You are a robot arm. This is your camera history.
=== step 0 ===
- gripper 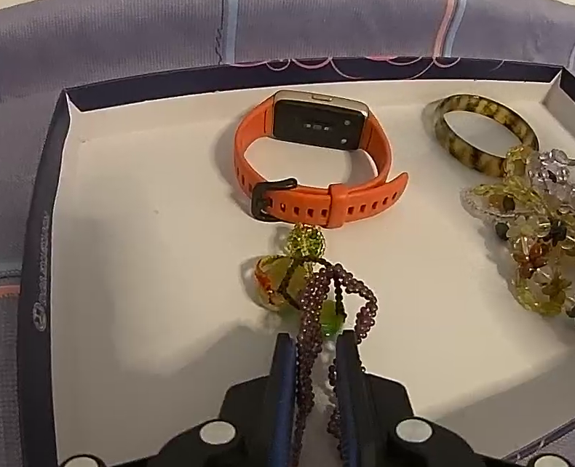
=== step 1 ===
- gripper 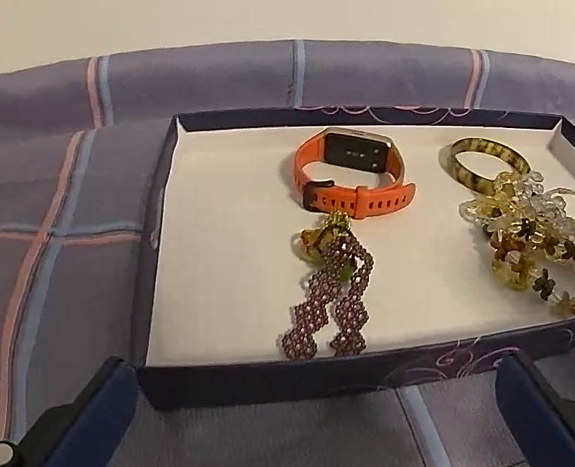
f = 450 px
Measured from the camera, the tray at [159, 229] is 8.1 inches away.
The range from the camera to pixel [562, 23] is 14.1 inches.
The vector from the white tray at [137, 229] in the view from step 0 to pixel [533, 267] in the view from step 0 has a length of 6.1 inches.
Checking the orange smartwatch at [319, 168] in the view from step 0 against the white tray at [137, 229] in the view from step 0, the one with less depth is the white tray.
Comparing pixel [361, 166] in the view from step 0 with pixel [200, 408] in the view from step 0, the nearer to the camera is pixel [200, 408] in the view from step 0.
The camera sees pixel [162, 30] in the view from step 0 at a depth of 9.7 inches.
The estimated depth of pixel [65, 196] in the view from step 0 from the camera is 6.4 inches.
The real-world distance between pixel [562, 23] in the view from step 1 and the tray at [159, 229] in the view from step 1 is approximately 16.9 inches.
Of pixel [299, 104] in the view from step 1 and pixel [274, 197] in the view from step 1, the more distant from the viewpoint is pixel [299, 104] in the view from step 1.
